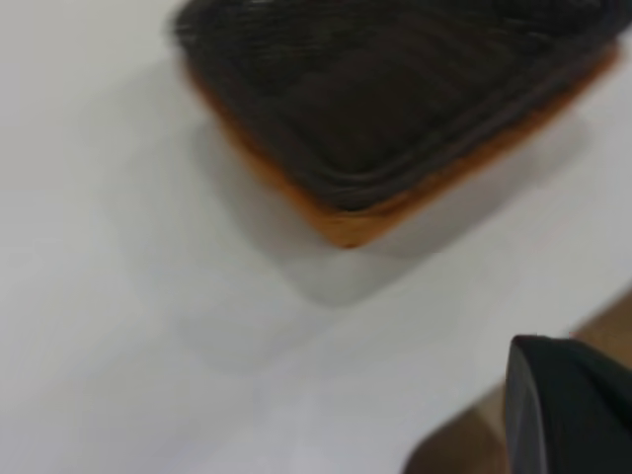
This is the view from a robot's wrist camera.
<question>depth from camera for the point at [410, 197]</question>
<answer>36.7 centimeters.</answer>
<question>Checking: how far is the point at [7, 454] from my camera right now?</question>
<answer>37.4 centimeters.</answer>
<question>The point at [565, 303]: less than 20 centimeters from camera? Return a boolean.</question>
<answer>False</answer>
